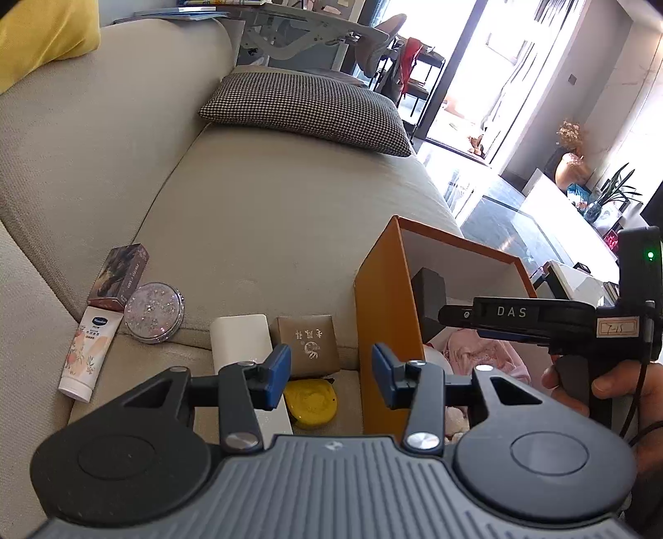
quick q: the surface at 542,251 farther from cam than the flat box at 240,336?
yes
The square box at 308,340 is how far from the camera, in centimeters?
29.4 centimeters
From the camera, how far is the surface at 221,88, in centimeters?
60.2 centimeters
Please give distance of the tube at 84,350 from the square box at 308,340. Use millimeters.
244 millimeters
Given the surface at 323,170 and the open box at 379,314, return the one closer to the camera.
the open box at 379,314
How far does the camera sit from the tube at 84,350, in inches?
9.5 inches
